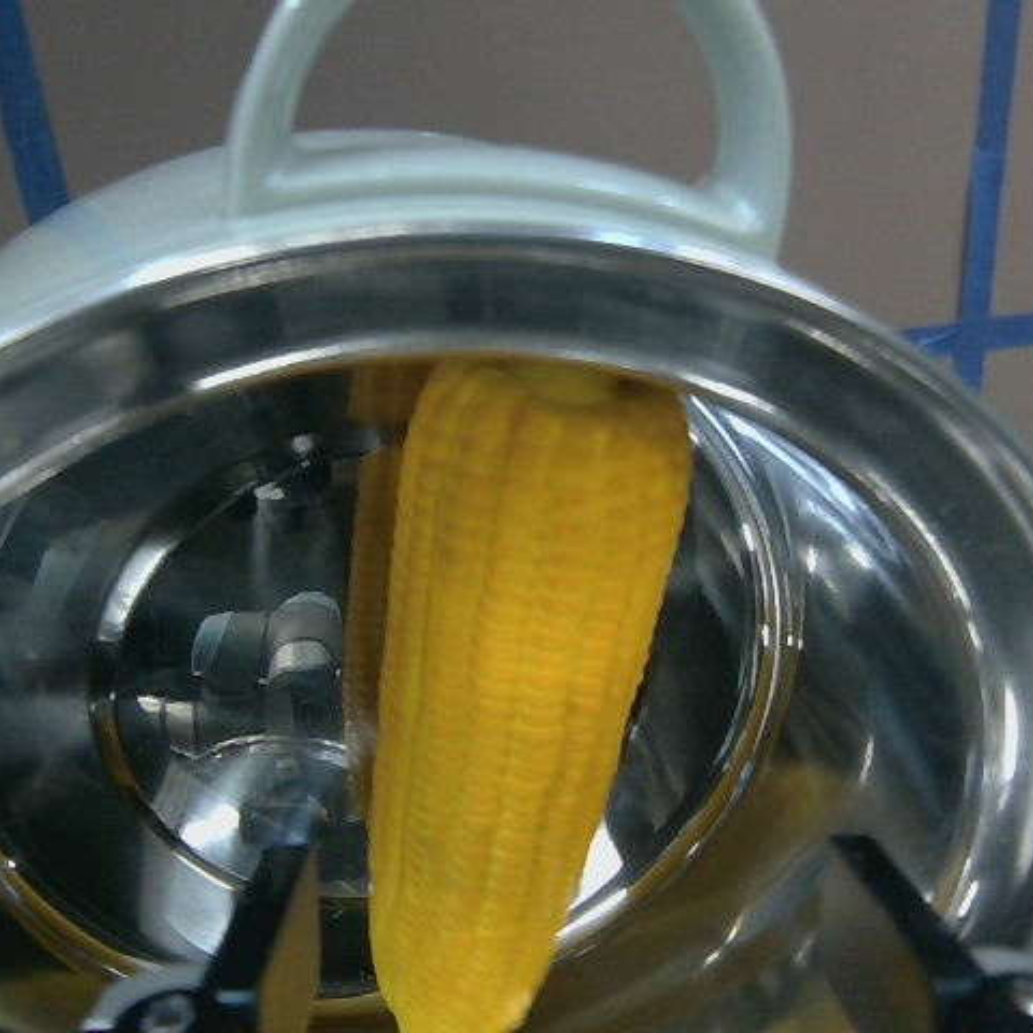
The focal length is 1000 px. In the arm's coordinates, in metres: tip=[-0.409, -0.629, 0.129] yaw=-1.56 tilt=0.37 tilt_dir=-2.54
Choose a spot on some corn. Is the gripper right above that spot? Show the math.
Corn: at (545, 478)
Going straight down, the gripper lands at: (514, 759)
Offset right in the picture ≈ 0.005 m
Offset up in the picture ≈ 0.057 m
Picture right, in the arm's axes = (cos(yaw), sin(yaw)) = (cos(-1.56), sin(-1.56)) = (0.011, -1.000)
Picture up, in the arm's axes = (-sin(yaw), cos(yaw)) = (1.000, 0.011)
Move = offset right · picture right + offset up · picture up = 0.005 · (0.011, -1.000) + 0.057 · (1.000, 0.011) = (0.057, -0.004) m
New position = tip + move = (-0.409, -0.629) + (0.057, -0.004) = (-0.352, -0.633) m
Length of the move = √(0.057² + (-0.004)²) = 0.057 m
Lined up (within 0.02 m)? 0.057 ≥ 0.02, so no
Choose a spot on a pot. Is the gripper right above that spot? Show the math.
Pot: at (18, 485)
Going straight down, the gripper lands at: (514, 759)
Offset right in the picture ≈ -0.067 m
Offset up in the picture ≈ 0.075 m
Picture right, in the arm's axes = (cos(yaw), sin(yaw)) = (cos(-1.56), sin(-1.56)) = (0.011, -1.000)
Picture up, in the arm's axes = (-sin(yaw), cos(yaw)) = (1.000, 0.011)
Move = offset right · picture right + offset up · picture up = -0.067 · (0.011, -1.000) + 0.075 · (1.000, 0.011) = (0.074, 0.068) m
New position = tip + move = (-0.409, -0.629) + (0.074, 0.068) = (-0.335, -0.561) m
Length of the move = √(0.074² + 0.068²) = 0.100 m
Lined up (within 0.02 m)? 0.100 ≥ 0.02, so no
